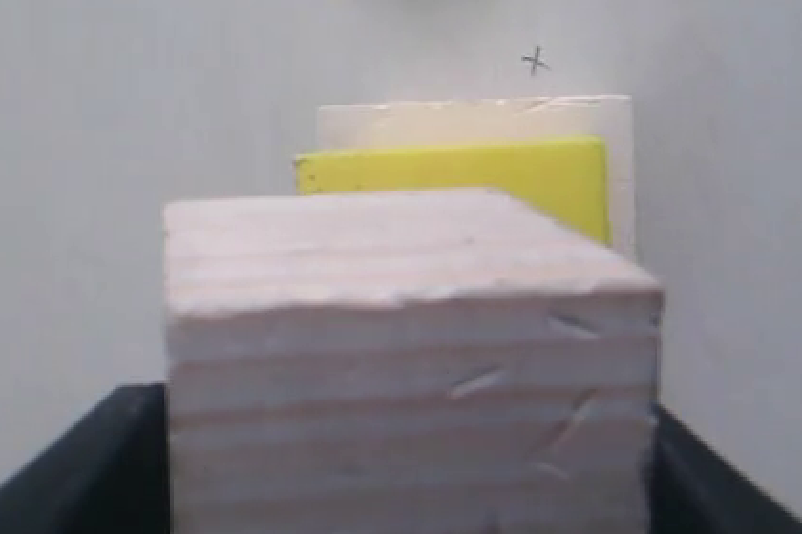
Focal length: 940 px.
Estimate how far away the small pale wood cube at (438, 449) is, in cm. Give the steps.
Real span ~ 4.9 cm
Opposite edges: (172, 449), (648, 449)
Apparent span = 648 - 172 = 476 px
Depth = focal length * real span / apparent span = 940 * 4.9 / 476 = 9.7 cm
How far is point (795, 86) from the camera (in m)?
0.295
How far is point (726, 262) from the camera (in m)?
0.302
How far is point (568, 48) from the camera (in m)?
0.307
